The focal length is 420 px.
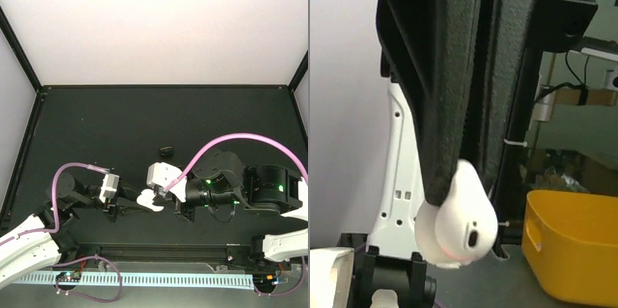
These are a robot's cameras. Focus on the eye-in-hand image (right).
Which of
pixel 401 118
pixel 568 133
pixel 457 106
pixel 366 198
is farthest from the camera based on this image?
pixel 568 133

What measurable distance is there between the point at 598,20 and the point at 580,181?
1094 millimetres

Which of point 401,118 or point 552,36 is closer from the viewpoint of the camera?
point 552,36

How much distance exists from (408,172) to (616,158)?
2867 millimetres

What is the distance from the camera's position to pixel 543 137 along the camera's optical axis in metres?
2.99

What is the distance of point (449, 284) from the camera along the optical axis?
0.68m

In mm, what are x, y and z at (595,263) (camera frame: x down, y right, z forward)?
(160, 186, 659)

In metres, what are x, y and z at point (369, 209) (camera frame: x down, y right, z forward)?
(0.103, -0.178, 0.771)

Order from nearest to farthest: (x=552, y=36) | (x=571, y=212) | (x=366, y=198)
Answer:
(x=552, y=36), (x=366, y=198), (x=571, y=212)

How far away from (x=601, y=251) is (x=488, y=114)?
0.60 m

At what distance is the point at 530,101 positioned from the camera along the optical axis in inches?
30.15

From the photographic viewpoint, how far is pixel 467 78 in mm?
93

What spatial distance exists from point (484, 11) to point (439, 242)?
0.169 feet

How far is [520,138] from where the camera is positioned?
78.3cm

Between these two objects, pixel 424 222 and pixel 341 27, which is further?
pixel 341 27

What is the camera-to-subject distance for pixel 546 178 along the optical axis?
10.270 feet

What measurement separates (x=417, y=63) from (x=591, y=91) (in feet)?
2.56

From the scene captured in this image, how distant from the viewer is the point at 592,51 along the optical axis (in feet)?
2.28

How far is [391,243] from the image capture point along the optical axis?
1.404 ft

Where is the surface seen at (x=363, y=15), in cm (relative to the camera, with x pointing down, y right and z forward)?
(-22.4, -16.3, 67.0)

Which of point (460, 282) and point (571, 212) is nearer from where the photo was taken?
point (460, 282)

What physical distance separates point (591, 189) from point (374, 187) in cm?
264.9

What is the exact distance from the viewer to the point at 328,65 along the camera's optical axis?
0.67 meters
